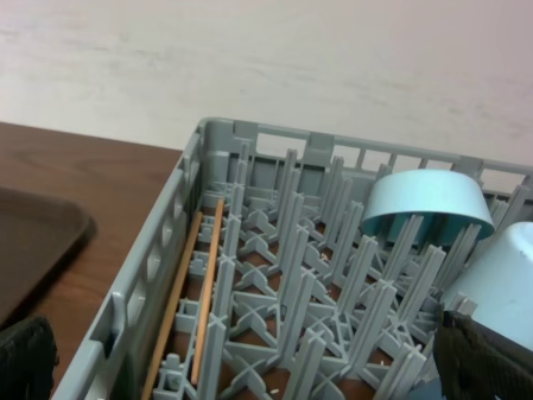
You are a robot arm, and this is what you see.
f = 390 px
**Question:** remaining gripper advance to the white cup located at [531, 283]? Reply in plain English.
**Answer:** Counting only the direction the gripper points, the white cup located at [531, 283] is ahead of the jaw tips by 12.9 cm.

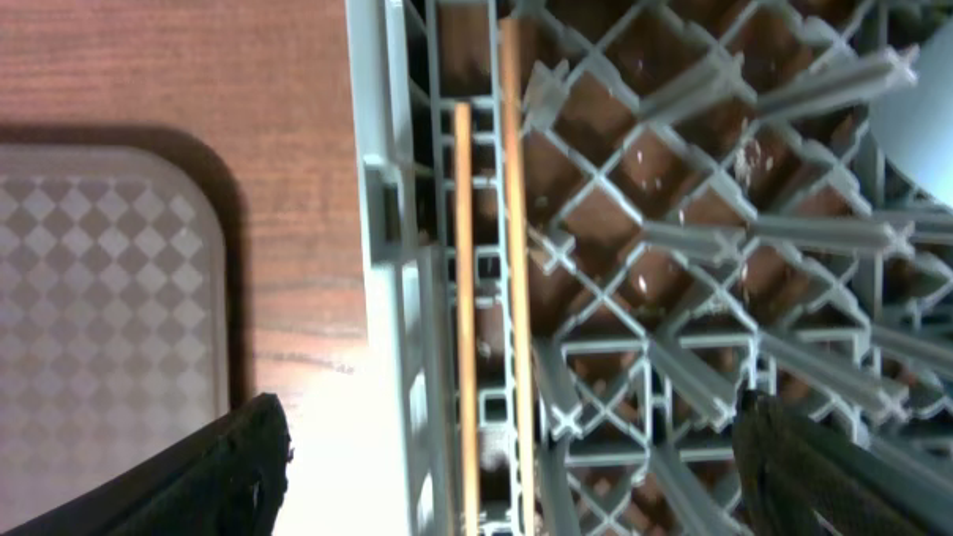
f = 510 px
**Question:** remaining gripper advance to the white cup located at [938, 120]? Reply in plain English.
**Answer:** Counting only the direction the gripper points, the white cup located at [938, 120] is ahead of the jaw tips by 10.3 cm.

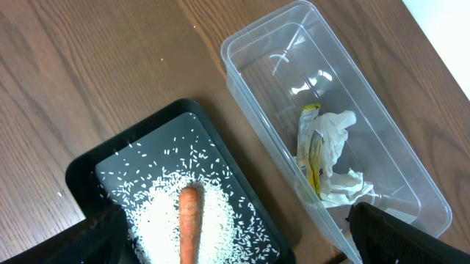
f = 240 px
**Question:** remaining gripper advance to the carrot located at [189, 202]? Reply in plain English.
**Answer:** Counting only the direction the gripper points, the carrot located at [189, 202] is ahead of the jaw tips by 16.8 cm.

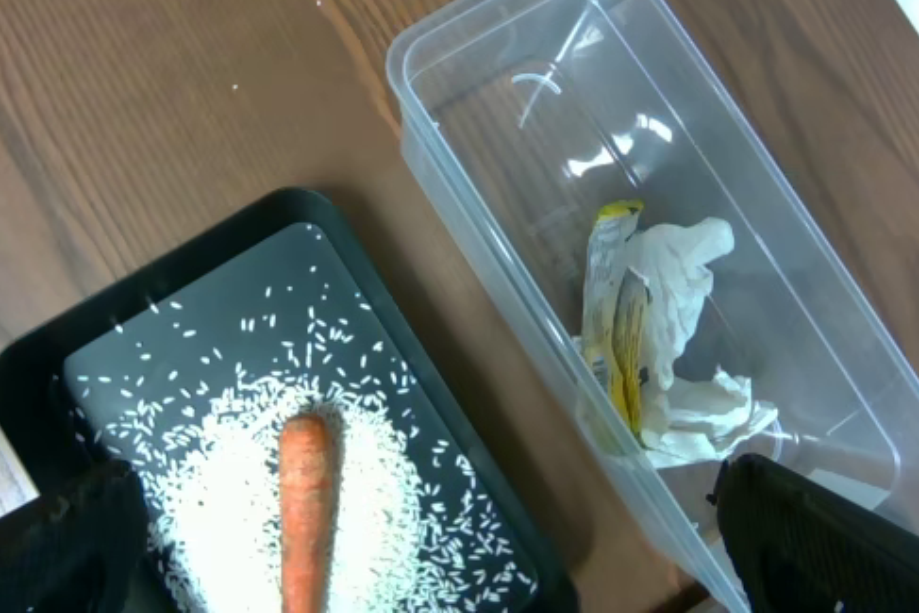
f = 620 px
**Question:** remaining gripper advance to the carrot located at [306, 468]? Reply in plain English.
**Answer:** Counting only the direction the gripper points, the carrot located at [306, 468] is ahead of the jaw tips by 16.5 cm.

